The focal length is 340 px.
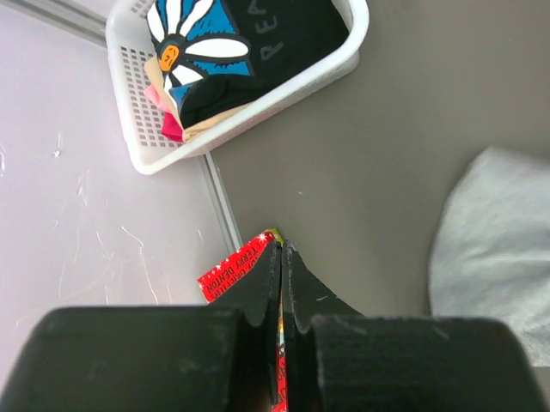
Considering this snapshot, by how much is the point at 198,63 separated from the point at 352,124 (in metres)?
0.20

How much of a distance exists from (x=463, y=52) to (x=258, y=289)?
1.204ft

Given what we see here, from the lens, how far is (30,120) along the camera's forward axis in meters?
0.38

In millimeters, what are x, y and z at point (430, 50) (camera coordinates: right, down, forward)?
(163, -169, 359)

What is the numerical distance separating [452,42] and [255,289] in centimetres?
37.3

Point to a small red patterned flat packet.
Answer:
(233, 275)

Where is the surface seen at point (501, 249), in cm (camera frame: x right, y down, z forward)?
(21.6, 4.2, 32.4)

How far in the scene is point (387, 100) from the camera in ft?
1.26

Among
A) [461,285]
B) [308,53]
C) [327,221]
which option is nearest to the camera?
[461,285]

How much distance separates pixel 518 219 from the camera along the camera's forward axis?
317mm

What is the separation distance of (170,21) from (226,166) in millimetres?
207

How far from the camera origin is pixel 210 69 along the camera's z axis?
406mm

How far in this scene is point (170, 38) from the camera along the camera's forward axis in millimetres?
438

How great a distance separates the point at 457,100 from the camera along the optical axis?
345 millimetres

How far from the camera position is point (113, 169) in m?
0.44

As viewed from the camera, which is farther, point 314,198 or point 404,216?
point 314,198

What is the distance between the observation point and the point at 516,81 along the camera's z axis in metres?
0.32

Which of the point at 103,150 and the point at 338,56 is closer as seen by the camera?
the point at 338,56
